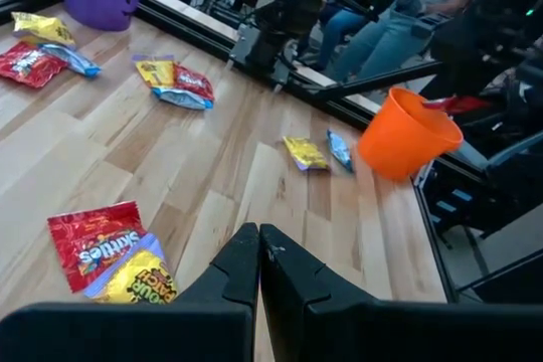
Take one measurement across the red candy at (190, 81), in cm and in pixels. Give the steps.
Physical size ≈ 6.7 cm
Edges: (175, 76), (212, 89)
Apparent size = √((212 - 175)² + (89 - 76)²) = 39 px
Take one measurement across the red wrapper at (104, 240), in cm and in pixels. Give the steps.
Physical size ≈ 7.8 cm
Edges: (59, 255), (143, 228)
Apparent size = √((143 - 59)² + (255 - 228)²) = 88 px
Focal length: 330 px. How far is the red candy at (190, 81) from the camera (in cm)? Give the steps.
Distance = focal length · physical size / apparent size = 330 · 6.7 / 39 = 56.7 cm
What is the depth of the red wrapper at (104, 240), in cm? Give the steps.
Distance = focal length · physical size / apparent size = 330 · 7.8 / 88 = 29.2 cm
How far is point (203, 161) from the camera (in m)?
0.440
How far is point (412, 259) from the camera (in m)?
0.474
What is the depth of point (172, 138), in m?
0.444
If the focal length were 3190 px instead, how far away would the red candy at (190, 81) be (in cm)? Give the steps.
Distance = focal length · physical size / apparent size = 3190 · 6.7 / 39 = 548.0 cm
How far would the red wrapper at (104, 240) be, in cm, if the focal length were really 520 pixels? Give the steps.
Distance = focal length · physical size / apparent size = 520 · 7.8 / 88 = 46.1 cm
